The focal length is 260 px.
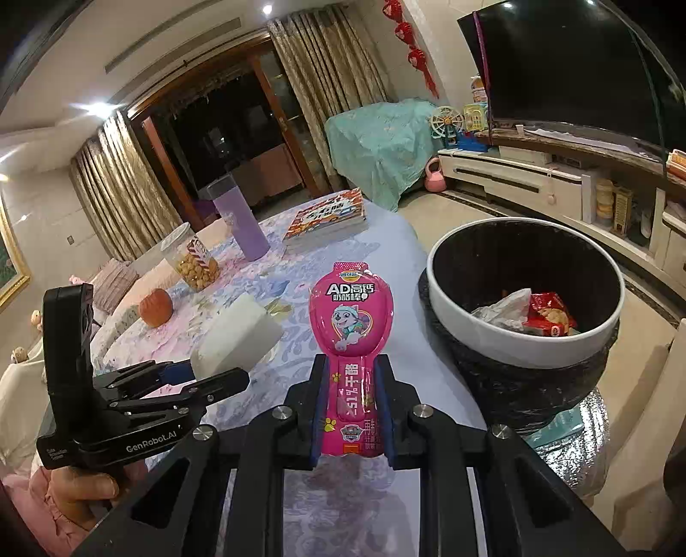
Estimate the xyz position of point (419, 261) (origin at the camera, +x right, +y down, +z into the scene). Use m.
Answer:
(0.088, -0.041, 0.315)

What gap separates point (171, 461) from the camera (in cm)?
5.0

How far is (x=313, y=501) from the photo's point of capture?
5.55 inches

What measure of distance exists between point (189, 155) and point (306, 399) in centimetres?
401.9

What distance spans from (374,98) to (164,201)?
8.072ft

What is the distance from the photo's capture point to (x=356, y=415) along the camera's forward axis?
104 mm

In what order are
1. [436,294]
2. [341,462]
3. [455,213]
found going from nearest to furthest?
[341,462] < [436,294] < [455,213]

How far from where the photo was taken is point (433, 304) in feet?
0.715

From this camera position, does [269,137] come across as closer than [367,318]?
No

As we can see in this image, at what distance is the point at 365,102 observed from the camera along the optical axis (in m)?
2.216

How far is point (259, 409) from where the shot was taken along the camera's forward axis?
0.224 m

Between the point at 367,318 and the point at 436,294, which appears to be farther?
the point at 436,294

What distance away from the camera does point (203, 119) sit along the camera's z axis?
2567 mm

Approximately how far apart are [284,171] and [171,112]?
6.347ft

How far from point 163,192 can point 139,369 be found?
2883 mm

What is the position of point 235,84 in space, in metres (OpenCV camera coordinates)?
(-1.481, -2.743, 2.392)

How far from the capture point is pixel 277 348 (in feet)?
0.942

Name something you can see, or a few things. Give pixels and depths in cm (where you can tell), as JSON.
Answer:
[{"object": "pink snack wrapper", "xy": [351, 325], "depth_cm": 12.6}, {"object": "red packet", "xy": [551, 319]}, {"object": "bin", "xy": [527, 351], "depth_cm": 14.0}]
